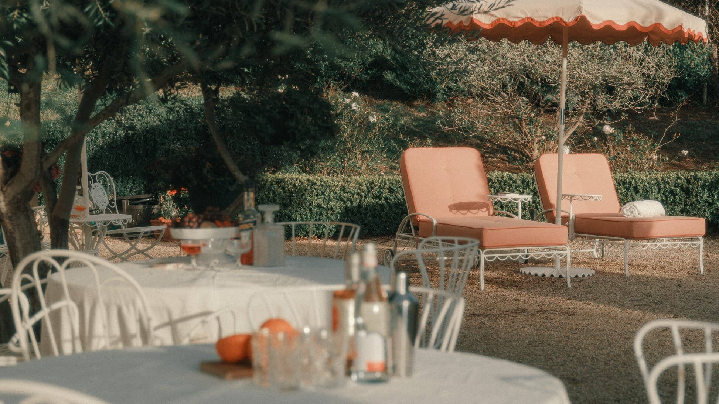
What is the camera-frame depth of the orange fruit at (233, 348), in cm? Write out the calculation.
Edge pixels: (215, 348), (251, 348)
True size parallel to the image plane ≈ 9.1 cm
Size in the image = 251 - 215 = 36 px
Focal length ≈ 1010 px
Depth = focal length × true size / size in the image = 1010 × 9.1 / 36 = 255.3 cm
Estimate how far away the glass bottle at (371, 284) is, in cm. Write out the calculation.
Edge pixels: (369, 242), (374, 331)
True size parallel to the image plane ≈ 22.1 cm
Size in the image = √((374 - 369)² + (331 - 242)²) = 89 px
Depth = focal length × true size / size in the image = 1010 × 22.1 / 89 = 250.8 cm
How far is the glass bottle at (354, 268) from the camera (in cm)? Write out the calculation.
Edge pixels: (353, 251), (353, 289)
True size parallel to the image plane ≈ 9.7 cm
Size in the image = 289 - 251 = 38 px
Depth = focal length × true size / size in the image = 1010 × 9.7 / 38 = 257.8 cm
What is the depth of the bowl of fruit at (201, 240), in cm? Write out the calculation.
Edge pixels: (170, 234), (240, 234)
True size parallel to the image plane ≈ 33.0 cm
Size in the image = 240 - 170 = 70 px
Depth = focal length × true size / size in the image = 1010 × 33.0 / 70 = 476.1 cm
